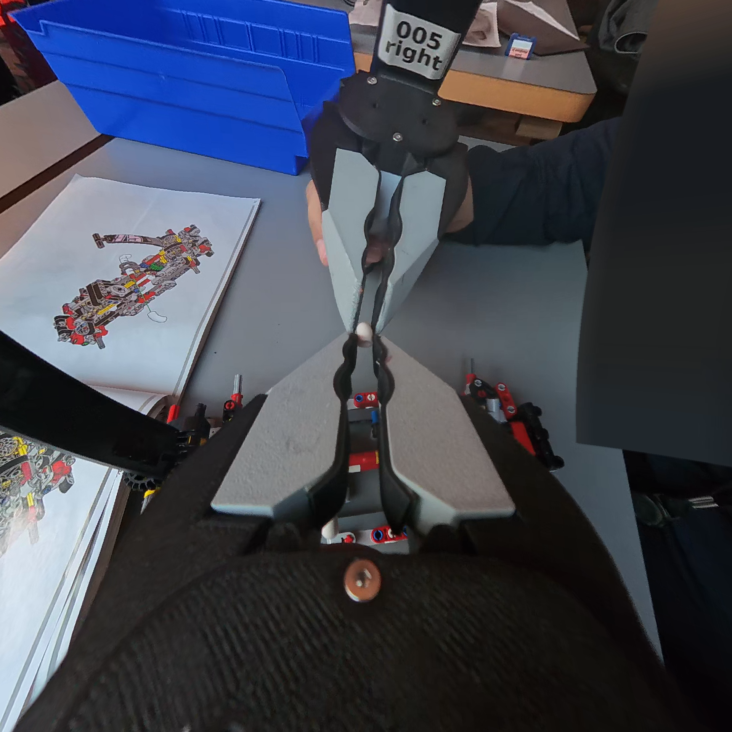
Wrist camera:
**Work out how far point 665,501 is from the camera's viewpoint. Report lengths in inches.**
9.7 in.

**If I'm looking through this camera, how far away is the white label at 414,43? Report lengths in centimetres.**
16.5 cm.

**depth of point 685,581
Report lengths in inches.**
9.3 in.

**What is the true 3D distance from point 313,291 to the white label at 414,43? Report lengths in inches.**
6.8 in.

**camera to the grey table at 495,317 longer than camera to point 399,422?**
Yes.

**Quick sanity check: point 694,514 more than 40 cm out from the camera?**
No.

